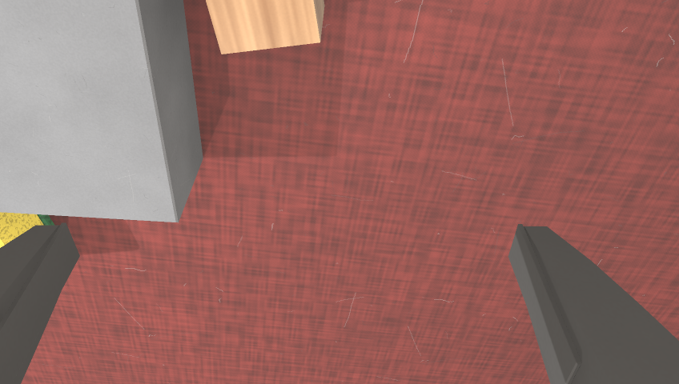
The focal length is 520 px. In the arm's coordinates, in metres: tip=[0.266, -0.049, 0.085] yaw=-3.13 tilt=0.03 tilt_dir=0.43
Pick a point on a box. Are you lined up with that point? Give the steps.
Box: at (97, 109)
Going straight down, the gripper lands at: (321, 21)
Gap right in the picture: about -0.082 m
Gap up in the picture: about -0.016 m
Picture right, in the arm's axes = (cos(yaw), sin(yaw)) = (cos(-3.13), sin(-3.13)) = (-1.000, -0.012)
Picture up, in the arm's axes = (-sin(yaw), cos(yaw)) = (0.012, -1.000)
Move = gap right * picture right + gap up * picture up = -0.082 * (-1.000, -0.012) + (-0.016) * (0.012, -1.000) = (0.082, 0.017) m
Goal = tip + move = (0.266, -0.049) + (0.082, 0.017) = (0.348, -0.032) m
Length of the move = sqrt(0.082^2 + 0.017^2) = 0.084 m
Lined up (within 0.02 m)? 0.084 >= 0.02, so no
